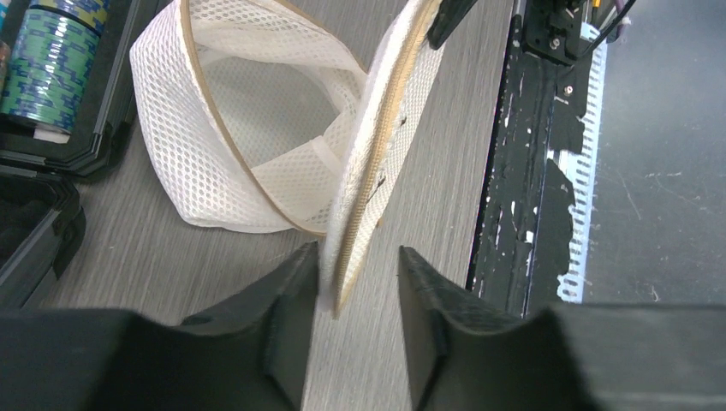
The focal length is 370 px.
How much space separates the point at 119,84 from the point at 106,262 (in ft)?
0.42

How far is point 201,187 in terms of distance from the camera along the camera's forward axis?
0.23m

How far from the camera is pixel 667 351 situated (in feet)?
0.10

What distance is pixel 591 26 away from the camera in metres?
0.44

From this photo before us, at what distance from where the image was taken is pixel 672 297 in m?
0.41

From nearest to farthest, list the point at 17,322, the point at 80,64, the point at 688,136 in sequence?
1. the point at 17,322
2. the point at 80,64
3. the point at 688,136

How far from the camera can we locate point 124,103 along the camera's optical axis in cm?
26.3

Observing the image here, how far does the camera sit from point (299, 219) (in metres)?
0.24

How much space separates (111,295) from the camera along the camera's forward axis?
10.58 inches

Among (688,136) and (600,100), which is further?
(688,136)

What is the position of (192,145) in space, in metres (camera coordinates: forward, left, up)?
(0.222, 0.103, 0.037)

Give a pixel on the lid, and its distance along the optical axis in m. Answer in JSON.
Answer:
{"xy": [377, 153], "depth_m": 0.118}

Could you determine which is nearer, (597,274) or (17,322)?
(17,322)

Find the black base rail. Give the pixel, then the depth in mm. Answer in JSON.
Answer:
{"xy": [531, 170], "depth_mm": 387}

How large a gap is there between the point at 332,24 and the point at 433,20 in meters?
0.23

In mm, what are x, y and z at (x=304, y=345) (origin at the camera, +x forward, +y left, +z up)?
(116, 18, -43)

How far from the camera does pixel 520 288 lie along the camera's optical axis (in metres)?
0.36

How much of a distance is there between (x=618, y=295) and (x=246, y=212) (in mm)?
387

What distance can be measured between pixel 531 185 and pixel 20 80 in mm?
415
